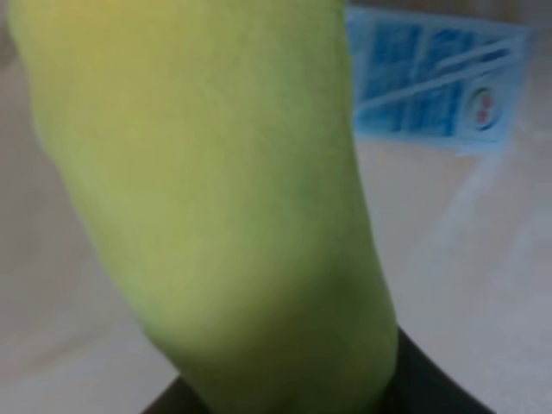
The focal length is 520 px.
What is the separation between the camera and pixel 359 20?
28.2cm

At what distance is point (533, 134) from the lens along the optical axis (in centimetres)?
31.7

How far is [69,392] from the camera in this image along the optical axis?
0.350 metres

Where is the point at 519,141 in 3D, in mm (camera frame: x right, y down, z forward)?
(147, -38, 318)

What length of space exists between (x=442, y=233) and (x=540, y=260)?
0.211 ft

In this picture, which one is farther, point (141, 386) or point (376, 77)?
point (141, 386)

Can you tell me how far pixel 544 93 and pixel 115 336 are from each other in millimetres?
304

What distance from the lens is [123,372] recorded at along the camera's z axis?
347 mm

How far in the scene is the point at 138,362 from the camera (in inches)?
13.61

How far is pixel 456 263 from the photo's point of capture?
33.3cm

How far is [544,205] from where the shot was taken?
12.82 inches

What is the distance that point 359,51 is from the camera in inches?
11.16

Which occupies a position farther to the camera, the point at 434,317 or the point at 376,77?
the point at 434,317

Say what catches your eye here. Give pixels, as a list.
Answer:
- banana [216, 216]

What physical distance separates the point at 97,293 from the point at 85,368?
0.173 ft

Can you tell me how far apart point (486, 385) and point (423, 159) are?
0.517 feet

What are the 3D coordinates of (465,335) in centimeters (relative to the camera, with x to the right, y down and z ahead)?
(12.3, 8.5, 34.2)
